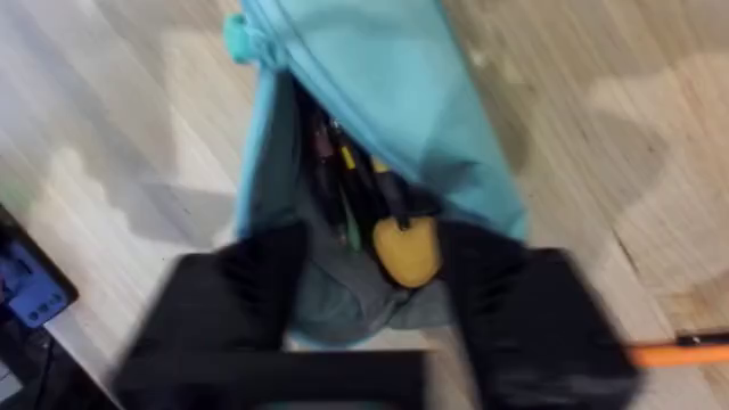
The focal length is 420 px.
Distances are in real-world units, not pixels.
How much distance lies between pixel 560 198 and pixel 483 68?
8.2 cm

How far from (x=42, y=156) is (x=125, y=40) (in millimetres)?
125

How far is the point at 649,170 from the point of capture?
212 mm

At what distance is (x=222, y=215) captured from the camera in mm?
289

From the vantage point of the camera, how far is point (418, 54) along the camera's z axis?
191mm

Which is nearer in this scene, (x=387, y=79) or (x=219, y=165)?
(x=387, y=79)

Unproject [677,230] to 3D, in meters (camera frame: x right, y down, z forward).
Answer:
(0.162, 0.017, 0.219)

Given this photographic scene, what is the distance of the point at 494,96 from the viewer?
218mm

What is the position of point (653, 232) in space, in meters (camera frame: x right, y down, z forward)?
(0.151, 0.018, 0.222)

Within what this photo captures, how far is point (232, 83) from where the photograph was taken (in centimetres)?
25.2

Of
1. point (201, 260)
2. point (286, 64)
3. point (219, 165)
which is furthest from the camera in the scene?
point (219, 165)

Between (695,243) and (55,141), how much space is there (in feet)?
1.358

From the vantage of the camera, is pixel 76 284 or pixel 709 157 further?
pixel 76 284

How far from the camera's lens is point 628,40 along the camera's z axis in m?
0.195

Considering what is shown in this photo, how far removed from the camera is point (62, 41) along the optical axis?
27.1 centimetres

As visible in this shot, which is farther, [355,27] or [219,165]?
[219,165]

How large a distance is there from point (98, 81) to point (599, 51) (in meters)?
0.299

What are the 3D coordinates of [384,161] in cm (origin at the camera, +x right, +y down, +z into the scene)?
(0.7, -1.8, 19.8)

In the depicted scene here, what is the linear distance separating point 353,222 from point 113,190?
191mm

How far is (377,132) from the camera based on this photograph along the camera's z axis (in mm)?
189

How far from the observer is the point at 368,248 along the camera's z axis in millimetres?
244

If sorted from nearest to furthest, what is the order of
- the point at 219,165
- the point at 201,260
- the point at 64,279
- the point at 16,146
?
the point at 201,260
the point at 219,165
the point at 16,146
the point at 64,279

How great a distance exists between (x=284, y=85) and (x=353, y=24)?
4.1 cm
